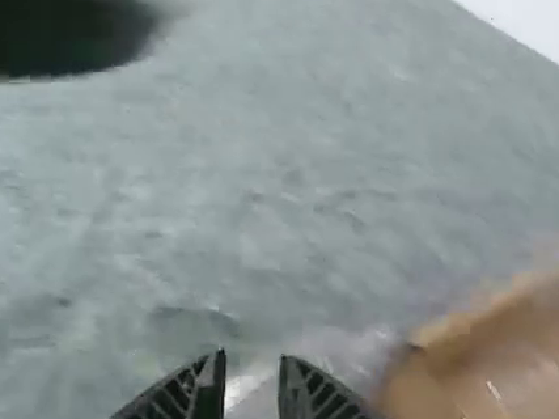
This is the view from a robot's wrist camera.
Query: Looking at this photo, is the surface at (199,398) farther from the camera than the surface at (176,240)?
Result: no
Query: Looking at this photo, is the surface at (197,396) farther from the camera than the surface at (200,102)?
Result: no
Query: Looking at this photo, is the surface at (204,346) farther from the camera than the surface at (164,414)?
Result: yes
